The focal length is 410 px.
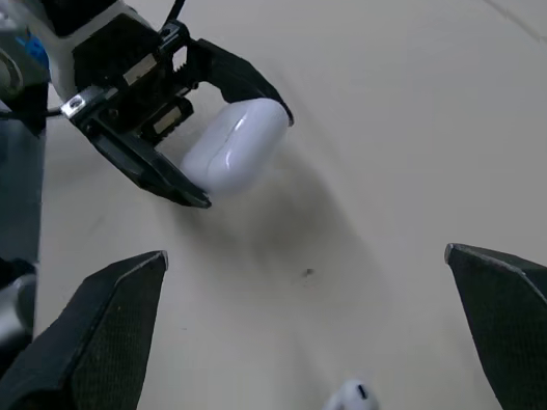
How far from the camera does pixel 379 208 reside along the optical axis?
9.52 inches

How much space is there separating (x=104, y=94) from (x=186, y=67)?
2.02 inches

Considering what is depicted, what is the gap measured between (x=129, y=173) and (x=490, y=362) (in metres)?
0.164

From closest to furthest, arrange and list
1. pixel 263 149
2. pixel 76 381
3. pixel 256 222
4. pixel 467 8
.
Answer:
pixel 76 381 → pixel 263 149 → pixel 256 222 → pixel 467 8

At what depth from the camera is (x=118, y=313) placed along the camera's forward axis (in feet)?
0.236

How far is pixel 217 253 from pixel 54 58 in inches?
5.27

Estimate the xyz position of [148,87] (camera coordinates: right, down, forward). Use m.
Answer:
(-0.066, -0.062, 0.216)

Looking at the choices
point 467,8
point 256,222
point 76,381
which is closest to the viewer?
point 76,381

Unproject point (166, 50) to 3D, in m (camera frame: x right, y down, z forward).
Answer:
(-0.055, -0.080, 0.212)

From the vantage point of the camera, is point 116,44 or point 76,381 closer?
point 76,381

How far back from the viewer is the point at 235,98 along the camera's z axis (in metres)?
0.226

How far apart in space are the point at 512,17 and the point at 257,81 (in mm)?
228

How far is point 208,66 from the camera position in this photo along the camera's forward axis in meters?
0.228

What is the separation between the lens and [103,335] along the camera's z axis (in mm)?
65

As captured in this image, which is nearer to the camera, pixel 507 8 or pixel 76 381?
pixel 76 381

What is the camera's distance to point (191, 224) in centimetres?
26.3

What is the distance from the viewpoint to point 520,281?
0.073m

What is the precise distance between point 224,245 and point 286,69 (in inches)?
6.37

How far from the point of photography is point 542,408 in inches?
2.58

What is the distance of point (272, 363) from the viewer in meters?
0.201

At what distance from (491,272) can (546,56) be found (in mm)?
271

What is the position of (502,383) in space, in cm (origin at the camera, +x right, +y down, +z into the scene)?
(4.5, 3.5, 7.7)
